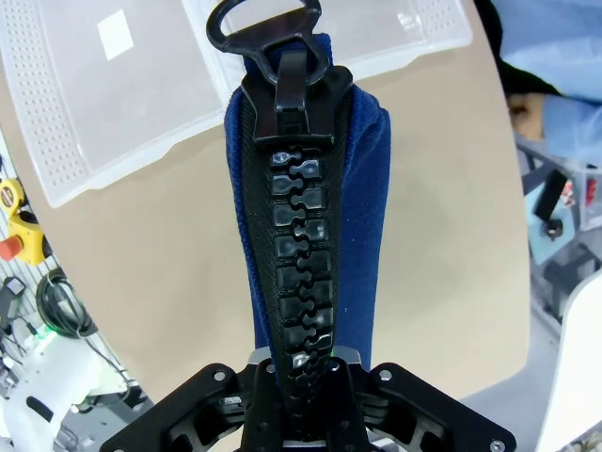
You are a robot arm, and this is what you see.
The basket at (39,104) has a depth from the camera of 27.3 cm.
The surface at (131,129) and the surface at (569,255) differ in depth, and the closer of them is the surface at (131,129).
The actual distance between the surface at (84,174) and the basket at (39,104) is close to 10.0 cm.
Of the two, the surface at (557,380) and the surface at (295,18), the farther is the surface at (557,380).
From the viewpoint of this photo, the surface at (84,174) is 33.4 cm away.
